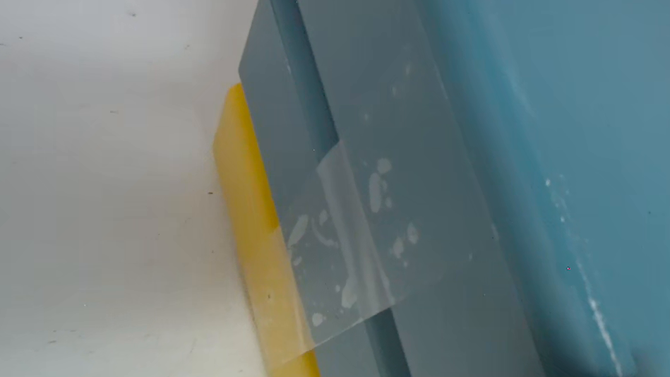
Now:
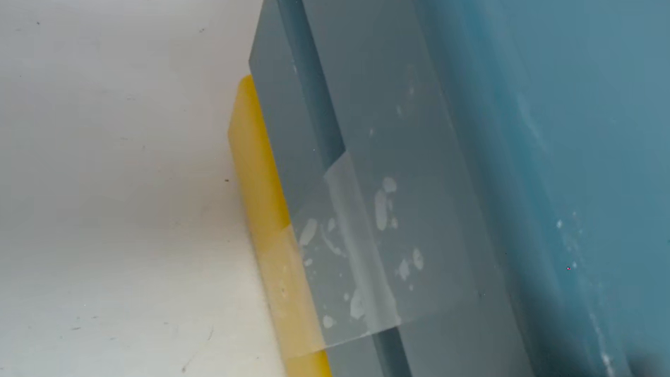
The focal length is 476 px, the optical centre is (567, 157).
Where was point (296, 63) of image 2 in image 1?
[289, 66]
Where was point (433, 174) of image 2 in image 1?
[430, 151]
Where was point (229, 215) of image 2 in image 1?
[212, 228]
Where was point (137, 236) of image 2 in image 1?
[118, 249]
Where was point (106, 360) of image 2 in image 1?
[84, 374]
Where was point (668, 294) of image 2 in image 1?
[652, 260]
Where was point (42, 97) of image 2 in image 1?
[23, 110]
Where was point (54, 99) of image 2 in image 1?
[35, 112]
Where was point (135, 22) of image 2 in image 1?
[119, 39]
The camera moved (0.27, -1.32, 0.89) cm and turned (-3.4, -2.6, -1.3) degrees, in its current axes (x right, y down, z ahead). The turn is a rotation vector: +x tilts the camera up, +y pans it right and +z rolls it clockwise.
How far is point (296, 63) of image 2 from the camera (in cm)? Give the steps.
Same point in image 1: (289, 66)
Lens distortion: small
Corrected for the turn = (289, 66) rotated by (3.4, 2.6, 1.3) degrees = (316, 33)
Parallax in y = 33 - 63 = -30 px
Pixels from centre = 33 - 157 = -124 px
Depth = (focal length × move down - pixels from centre × move ahead) / parallax = (476 × (-1.32) - (-124) × 0.89) / (-30) = (-628.32 - (-110.36)) / (-30) = -517.96 / (-30) = 17.3 cm
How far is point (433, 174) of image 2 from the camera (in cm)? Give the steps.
Same point in image 1: (430, 151)
Lens distortion: small
Corrected for the turn = (430, 151) rotated by (3.4, 2.6, 1.3) degrees = (453, 120)
Parallax in y = 120 - 174 = -54 px
Pixels from centre = 120 - 157 = -37 px
Depth = (focal length × move down - pixels from centre × move ahead) / parallax = (476 × (-1.32) - (-37) × 0.89) / (-54) = (-628.32 - (-32.93)) / (-54) = -595.39 / (-54) = 11.0 cm
